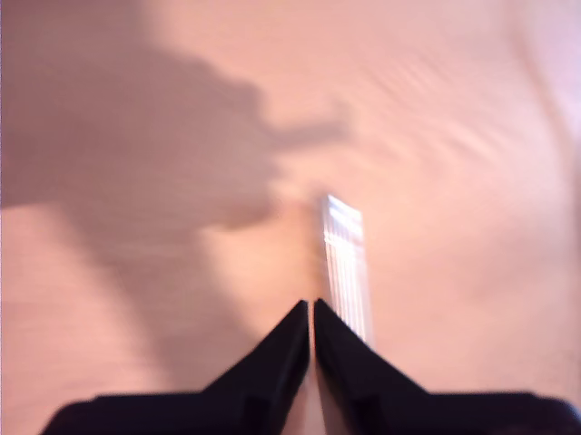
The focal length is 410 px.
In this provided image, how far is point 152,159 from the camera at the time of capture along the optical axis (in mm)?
214

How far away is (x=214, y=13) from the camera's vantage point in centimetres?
20.9

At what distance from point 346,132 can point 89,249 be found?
0.500 feet

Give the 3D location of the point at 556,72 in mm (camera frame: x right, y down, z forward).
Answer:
(161, -98, 260)

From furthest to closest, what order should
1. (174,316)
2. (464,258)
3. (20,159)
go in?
1. (464,258)
2. (174,316)
3. (20,159)

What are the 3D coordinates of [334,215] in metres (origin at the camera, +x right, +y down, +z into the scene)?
(0.019, -0.006, 0.241)

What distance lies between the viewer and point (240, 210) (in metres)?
0.228

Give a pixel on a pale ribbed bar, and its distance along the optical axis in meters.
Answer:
(345,268), 0.247 meters

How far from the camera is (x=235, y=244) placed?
231 mm

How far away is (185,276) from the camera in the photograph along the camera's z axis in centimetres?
22.7

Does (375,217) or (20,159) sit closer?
(20,159)

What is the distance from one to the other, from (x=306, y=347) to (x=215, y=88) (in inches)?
6.08

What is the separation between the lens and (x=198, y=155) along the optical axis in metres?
0.219

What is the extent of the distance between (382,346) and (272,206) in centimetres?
11.4

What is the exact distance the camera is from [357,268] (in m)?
0.249

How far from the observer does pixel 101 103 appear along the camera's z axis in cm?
20.4

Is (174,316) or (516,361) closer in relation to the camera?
(174,316)

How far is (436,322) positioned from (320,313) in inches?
6.77
